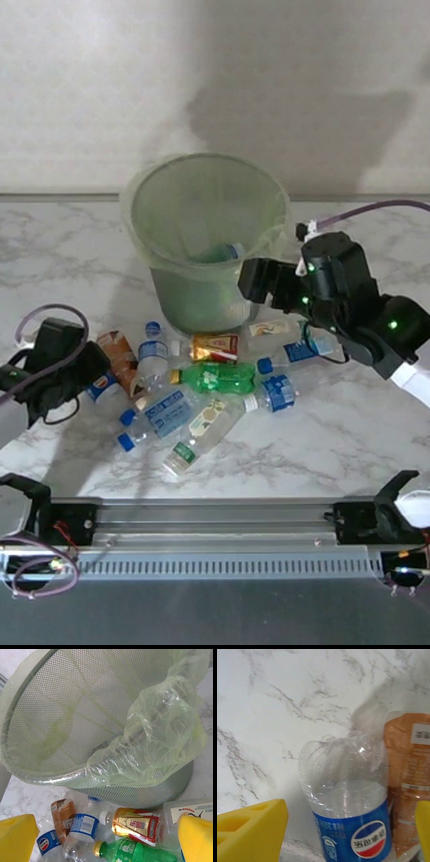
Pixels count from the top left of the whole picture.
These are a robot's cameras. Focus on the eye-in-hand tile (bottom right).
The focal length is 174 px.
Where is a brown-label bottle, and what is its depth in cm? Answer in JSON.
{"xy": [416, 782], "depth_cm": 12.6}
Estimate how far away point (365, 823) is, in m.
0.108
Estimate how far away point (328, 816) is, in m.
0.107
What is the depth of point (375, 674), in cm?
17.1
